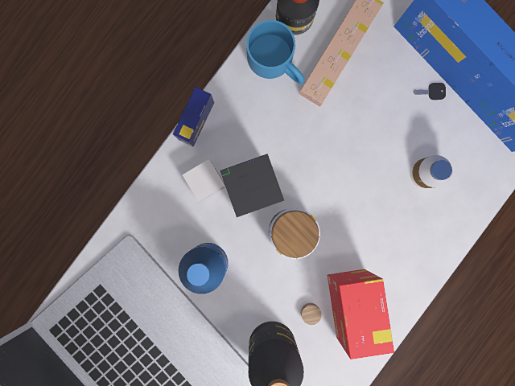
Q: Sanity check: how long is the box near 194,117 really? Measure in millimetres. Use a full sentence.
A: End to end, the box near 194,117 spans about 83 mm.
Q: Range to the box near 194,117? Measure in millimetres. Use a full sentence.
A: From the viewpoint of this photo, the box near 194,117 is 1023 mm away.
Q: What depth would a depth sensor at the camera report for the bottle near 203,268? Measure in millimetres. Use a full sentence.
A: In this image, the depth of the bottle near 203,268 is roughly 906 mm.
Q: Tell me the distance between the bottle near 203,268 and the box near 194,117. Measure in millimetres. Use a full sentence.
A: The vector from the bottle near 203,268 to the box near 194,117 has a length of 247 mm.
